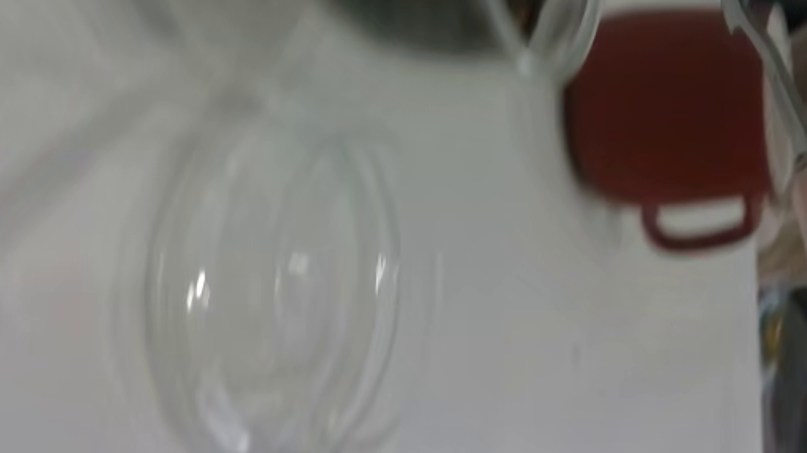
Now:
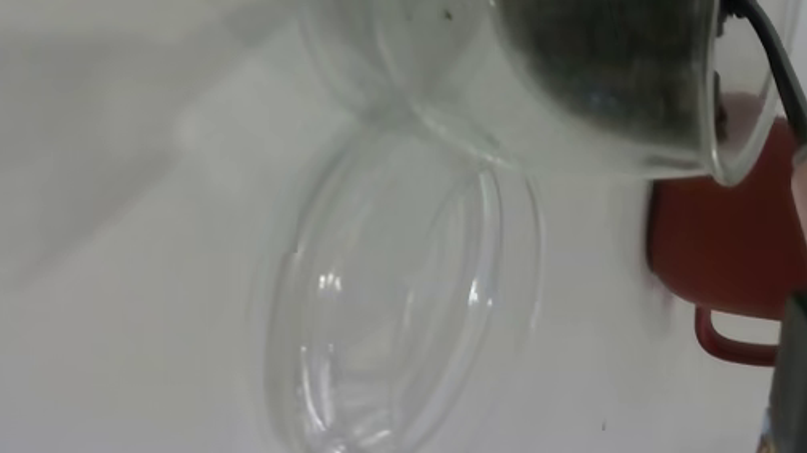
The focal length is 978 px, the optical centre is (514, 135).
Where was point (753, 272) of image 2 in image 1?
[674, 163]
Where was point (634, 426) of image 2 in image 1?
[611, 336]
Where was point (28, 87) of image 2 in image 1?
out of view
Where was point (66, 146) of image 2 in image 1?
out of view
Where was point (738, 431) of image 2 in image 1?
[731, 311]
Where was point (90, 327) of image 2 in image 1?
out of view
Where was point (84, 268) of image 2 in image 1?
out of view
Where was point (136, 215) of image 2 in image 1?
out of view
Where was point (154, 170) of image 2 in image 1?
out of view
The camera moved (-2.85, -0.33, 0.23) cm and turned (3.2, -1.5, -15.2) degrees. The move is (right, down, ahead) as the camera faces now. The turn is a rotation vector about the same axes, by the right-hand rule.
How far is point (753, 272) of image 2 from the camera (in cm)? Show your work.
Match in image 1: (674, 163)
Lens distortion: small
Without the rotation = (674, 163) rotated by (-3.2, 1.5, 15.2) degrees = (681, 262)
Shift in x = 681 − 753 = -72 px
Pixels from centre = 681 − 514 = 167 px
Depth = (focal length × move right − pixels from centre × move ahead) / shift = (978 × (-2.85) − 167 × 0.23) / (-72) = (-2787.3 − 38.41) / (-72) = -2825.71 / (-72) = 39.2 cm
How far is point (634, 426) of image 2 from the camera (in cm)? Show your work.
Match in image 1: (611, 336)
Lens distortion: small
Without the rotation = (611, 336) rotated by (-3.2, 1.5, 15.2) degrees = (574, 416)
Shift in x = 574 − 634 = -60 px
Pixels from centre = 574 − 514 = 60 px
Depth = (focal length × move right − pixels from centre × move ahead) / shift = (978 × (-2.85) − 60 × 0.23) / (-60) = (-2787.3 − 13.8) / (-60) = -2801.1 / (-60) = 46.7 cm
